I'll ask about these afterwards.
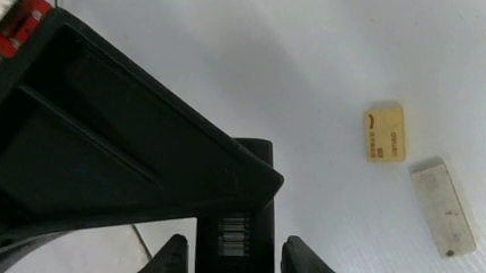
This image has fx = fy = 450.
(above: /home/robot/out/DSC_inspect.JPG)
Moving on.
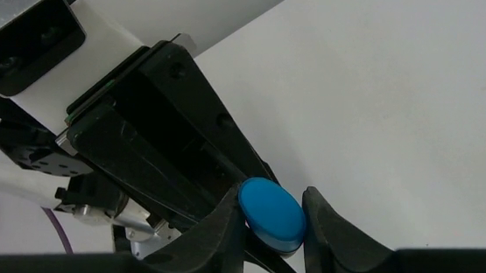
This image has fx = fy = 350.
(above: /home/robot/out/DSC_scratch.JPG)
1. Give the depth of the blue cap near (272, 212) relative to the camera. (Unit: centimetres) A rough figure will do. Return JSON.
{"estimate_cm": 12}
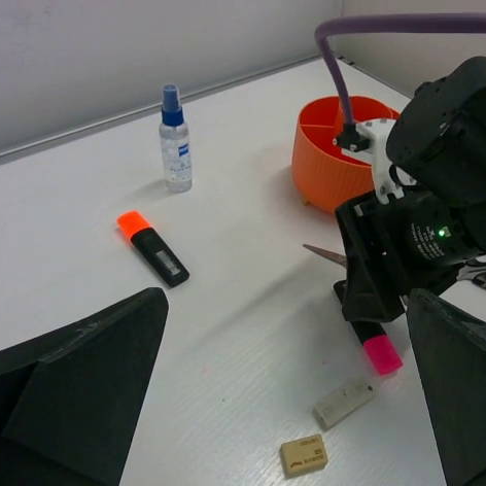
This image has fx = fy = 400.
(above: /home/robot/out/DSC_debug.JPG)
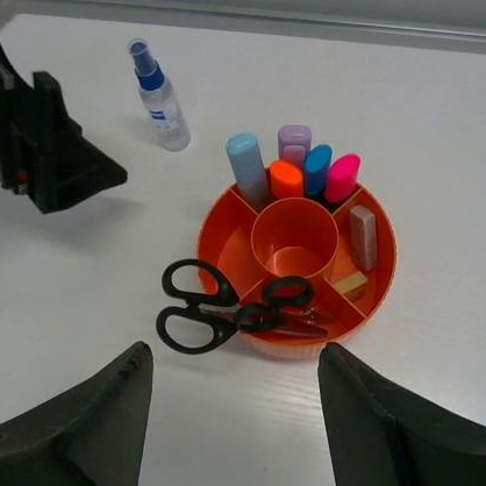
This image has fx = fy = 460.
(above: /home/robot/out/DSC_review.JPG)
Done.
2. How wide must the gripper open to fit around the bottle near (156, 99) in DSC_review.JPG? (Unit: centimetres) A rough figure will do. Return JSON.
{"estimate_cm": 3}
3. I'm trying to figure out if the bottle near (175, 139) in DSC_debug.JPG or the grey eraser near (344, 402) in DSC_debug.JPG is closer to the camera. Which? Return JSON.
{"estimate": "grey eraser"}
